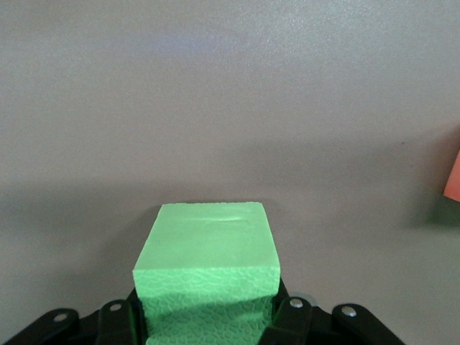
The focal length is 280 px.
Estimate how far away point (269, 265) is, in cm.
11.3
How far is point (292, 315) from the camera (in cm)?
10.6
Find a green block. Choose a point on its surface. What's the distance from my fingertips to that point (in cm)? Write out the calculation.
Where the fingertips would meet: pixel (213, 274), depth: about 16.4 cm
Green block: pixel (206, 271), depth: about 11.0 cm
Ahead = object depth - fingertip depth = 11.0 - 16.4 = -5.4 cm
Right of the fingertips: about 0.1 cm
Down from the fingertips: about -2.1 cm
Distance = sqrt(ahead^2 + right^2 + down^2) = sqrt((-5.4)^2 + 0.1^2 + (-2.1)^2) = 5.8 cm
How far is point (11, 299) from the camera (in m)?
0.19
